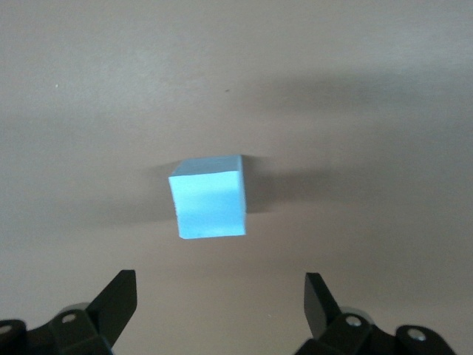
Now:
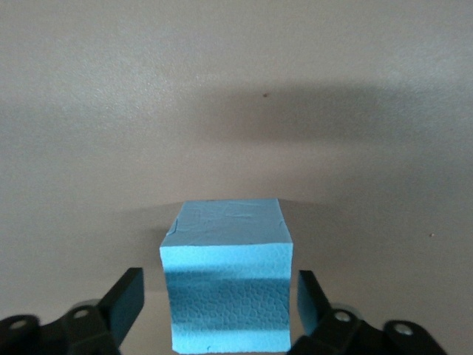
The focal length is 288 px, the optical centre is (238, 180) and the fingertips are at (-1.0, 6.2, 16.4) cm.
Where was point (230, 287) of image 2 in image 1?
[208, 198]
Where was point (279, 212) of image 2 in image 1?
[238, 160]
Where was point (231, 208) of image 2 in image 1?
[210, 160]
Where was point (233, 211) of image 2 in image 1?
[211, 161]
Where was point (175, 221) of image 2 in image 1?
[177, 168]
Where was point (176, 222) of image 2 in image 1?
[177, 168]
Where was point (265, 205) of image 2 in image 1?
[231, 158]
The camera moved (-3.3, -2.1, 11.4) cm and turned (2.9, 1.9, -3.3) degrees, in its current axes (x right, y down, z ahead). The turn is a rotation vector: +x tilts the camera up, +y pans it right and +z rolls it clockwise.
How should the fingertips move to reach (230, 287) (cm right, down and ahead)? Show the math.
Match in image 1: (208, 198)
Lens distortion: small
Without the rotation = (208, 198) rotated by (-2.9, -1.9, 3.3) degrees = (197, 211)
Parallax in y = 211 - 287 = -76 px
Pixels from centre = 211 - 180 = 31 px
Depth = (focal length * move down - pixels from centre * move ahead) / parallax = (288 * (-2.1) - 31 * 11.4) / (-76) = (-604.8 - 353.4) / (-76) = -958.2 / (-76) = 12.6 cm
Right of the camera = (x - centre x) * depth / focal length = (230 - 238) * 12.6 / 288 = -0.3 cm
Down from the camera = (y - centre y) * depth / focal length = (287 - 180) * 12.6 / 288 = 4.7 cm
Offset = (right, down, depth) - fingertips = (-0.3, 4.7, 12.6) - (-1.0, 6.2, 16.4) = (0.7, -1.5, -3.8) cm
Would closing now pinch that exact spot? no
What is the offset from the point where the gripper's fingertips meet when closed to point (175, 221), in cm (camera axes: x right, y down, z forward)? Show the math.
Match in image 1: (177, 168)
Lens distortion: small
Without the rotation = (177, 168) rotated by (-2.9, -1.9, 3.3) degrees = (167, 179)
Parallax in y = 179 - 221 = -42 px
Pixels from centre = 179 - 180 = -1 px
Depth = (focal length * move down - pixels from centre * move ahead) / parallax = (288 * (-2.1) - (-1) * 11.4) / (-42) = (-604.8 - (-11.4)) / (-42) = -593.4 / (-42) = 14.1 cm
Right of the camera = (x - centre x) * depth / focal length = (175 - 238) * 14.1 / 288 = -3.1 cm
Down from the camera = (y - centre y) * depth / focal length = (221 - 180) * 14.1 / 288 = 2.0 cm
Offset = (right, down, depth) - fingertips = (-3.1, 2.0, 14.1) - (-1.0, 6.2, 16.4) = (-2.1, -4.2, -2.3) cm
Would closing now pinch that exact spot? no
